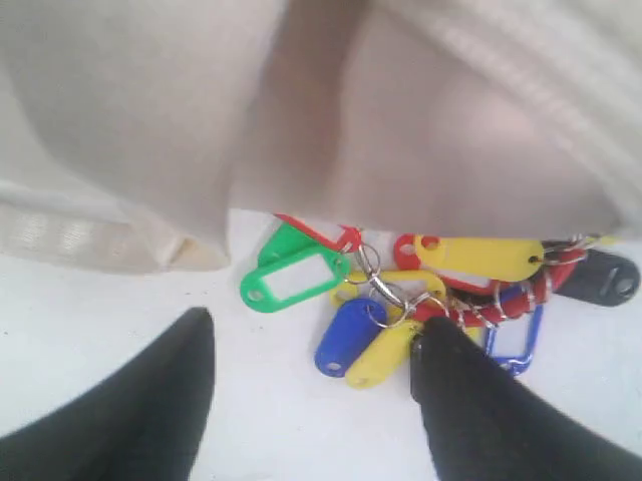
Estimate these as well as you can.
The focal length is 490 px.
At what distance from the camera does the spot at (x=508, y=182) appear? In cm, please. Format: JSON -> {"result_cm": 17.1}
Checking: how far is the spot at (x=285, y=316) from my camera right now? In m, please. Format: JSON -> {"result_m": 0.212}
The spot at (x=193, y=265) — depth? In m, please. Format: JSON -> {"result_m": 0.200}
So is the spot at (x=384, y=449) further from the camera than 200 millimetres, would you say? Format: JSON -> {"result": true}
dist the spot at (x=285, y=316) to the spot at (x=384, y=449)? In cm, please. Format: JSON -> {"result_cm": 9.1}
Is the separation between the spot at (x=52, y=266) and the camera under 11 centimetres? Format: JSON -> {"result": false}
